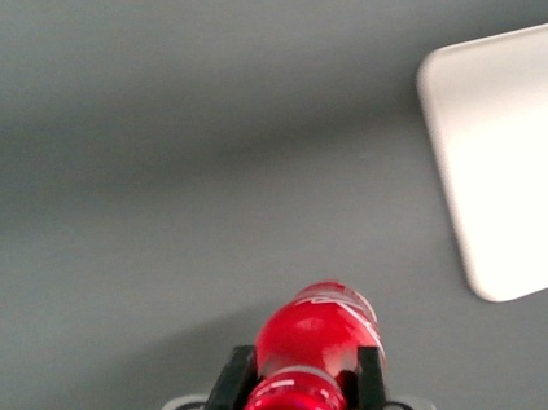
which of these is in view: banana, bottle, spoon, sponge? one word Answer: bottle
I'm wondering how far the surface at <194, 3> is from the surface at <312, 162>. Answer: ~0.183 m.
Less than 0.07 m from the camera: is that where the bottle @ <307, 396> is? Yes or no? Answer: No.
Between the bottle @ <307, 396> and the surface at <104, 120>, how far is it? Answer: ~0.402 m.
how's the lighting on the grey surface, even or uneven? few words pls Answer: uneven, with soft dark shadows
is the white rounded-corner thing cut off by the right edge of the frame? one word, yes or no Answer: yes
